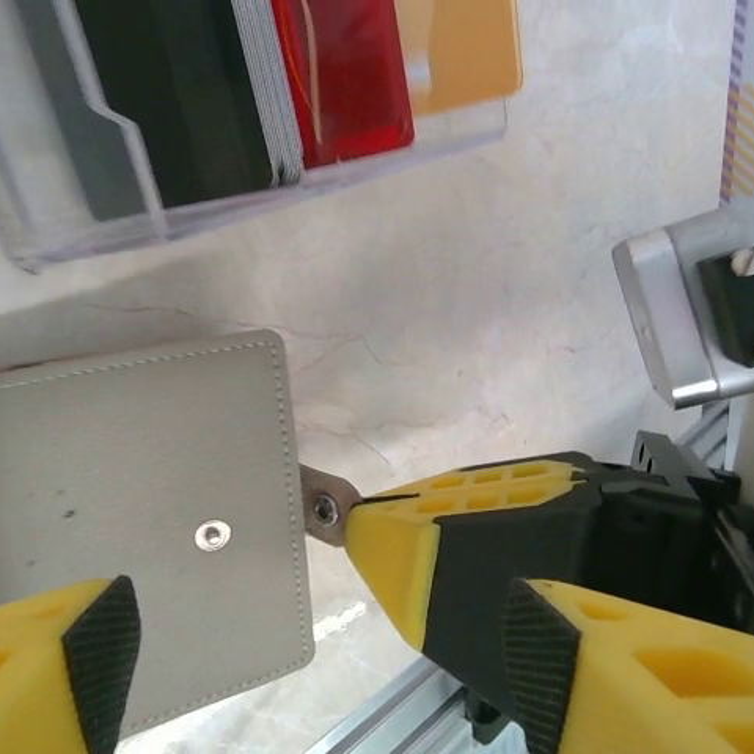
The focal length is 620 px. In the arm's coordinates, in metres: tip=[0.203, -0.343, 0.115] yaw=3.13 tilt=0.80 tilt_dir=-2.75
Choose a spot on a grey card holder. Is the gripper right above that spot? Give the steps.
Grey card holder: pixel (102, 462)
Spot straight below the gripper: (96, 487)
Error right in the image ≈ 0.002 m
Error up in the image ≈ 0.005 m
Image right, in the arm's axes = (cos(yaw), sin(yaw)) = (cos(3.13), sin(3.13)) = (-1.000, 0.012)
Image up, in the arm's axes = (-sin(yaw), cos(yaw)) = (-0.012, -1.000)
Move = error right · image right + error up · image up = 0.002 · (-1.000, 0.012) + 0.005 · (-0.012, -1.000) = (-0.002, -0.005) m
Goal = tip + move = (0.203, -0.343) + (-0.002, -0.005) = (0.201, -0.348) m
Distance to move = √((-0.002)² + (-0.005)²) = 0.005 m
Lined up (within 0.02 m)? 0.005 < 0.02, so yes
